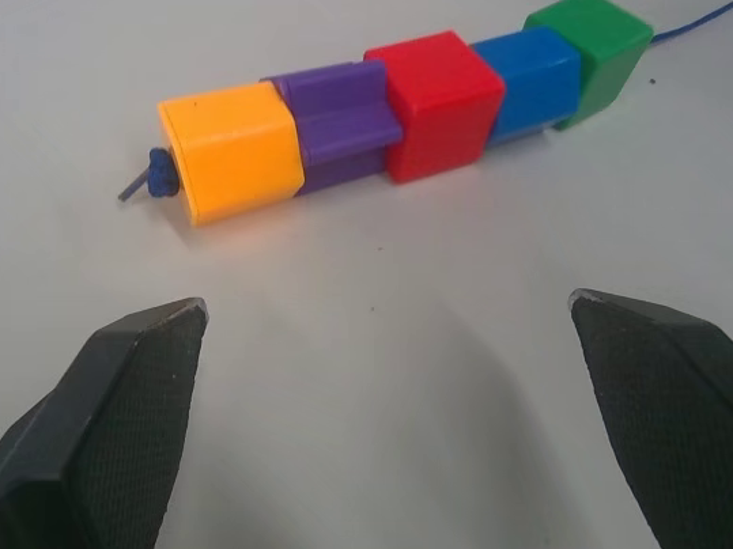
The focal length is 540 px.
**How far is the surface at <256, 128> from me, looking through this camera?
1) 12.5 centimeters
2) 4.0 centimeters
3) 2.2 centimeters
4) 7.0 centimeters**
1

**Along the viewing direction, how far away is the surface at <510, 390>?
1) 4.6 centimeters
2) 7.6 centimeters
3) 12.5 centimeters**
3

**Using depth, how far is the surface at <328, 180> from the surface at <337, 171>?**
0.4 centimeters

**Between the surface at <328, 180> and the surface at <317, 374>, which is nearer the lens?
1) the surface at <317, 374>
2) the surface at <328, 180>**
1

